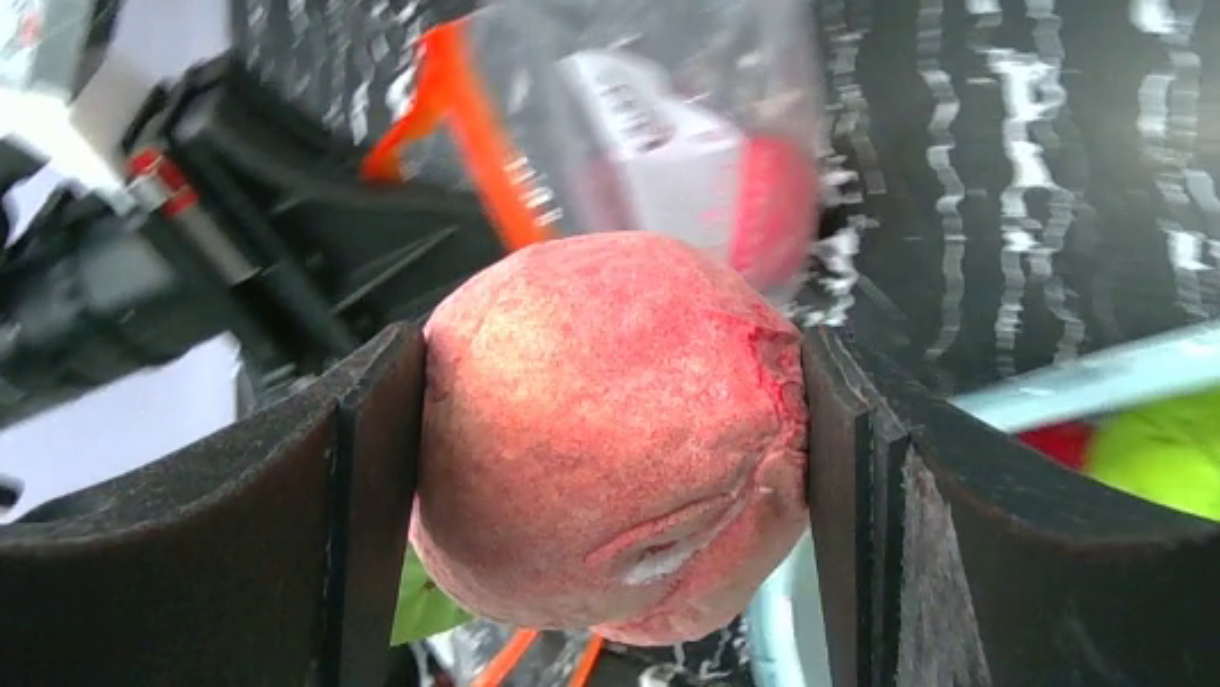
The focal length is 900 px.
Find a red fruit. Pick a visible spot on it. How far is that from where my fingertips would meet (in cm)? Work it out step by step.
Where the fingertips would meet: pixel (625, 340), depth: about 14.9 cm
Red fruit: pixel (614, 457), depth: about 12.6 cm
Ahead = object depth - fingertip depth = 12.6 - 14.9 = -2.3 cm
Right of the fingertips: about 0.0 cm
Down from the fingertips: about 1.4 cm
Total distance = sqrt(ahead^2 + right^2 + down^2) = sqrt((-2.3)^2 + 0.0^2 + 1.4^2) = 2.7 cm
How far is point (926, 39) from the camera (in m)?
0.42
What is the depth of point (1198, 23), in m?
0.35
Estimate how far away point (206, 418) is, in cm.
83.2
